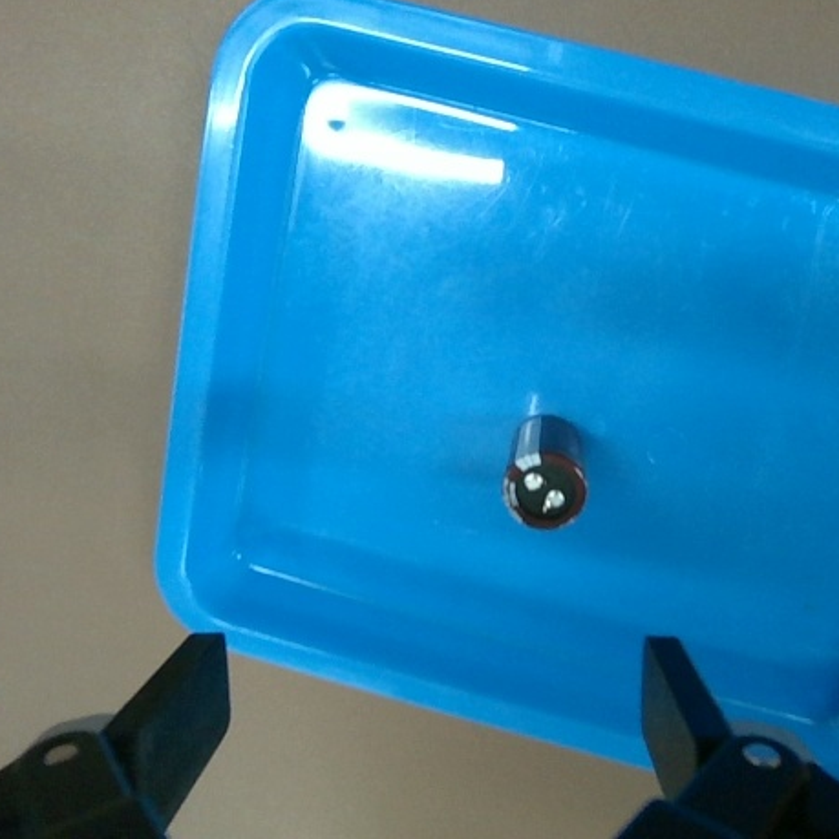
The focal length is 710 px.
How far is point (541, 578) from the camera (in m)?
0.315
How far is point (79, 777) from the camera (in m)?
0.098
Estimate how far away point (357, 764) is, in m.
0.356
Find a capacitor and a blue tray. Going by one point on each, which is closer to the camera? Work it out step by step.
Capacitor: at (543, 476), depth ≈ 25.2 cm
Blue tray: at (254, 328), depth ≈ 29.1 cm
Compare the depths: 25.2 < 29.1
Closer: capacitor
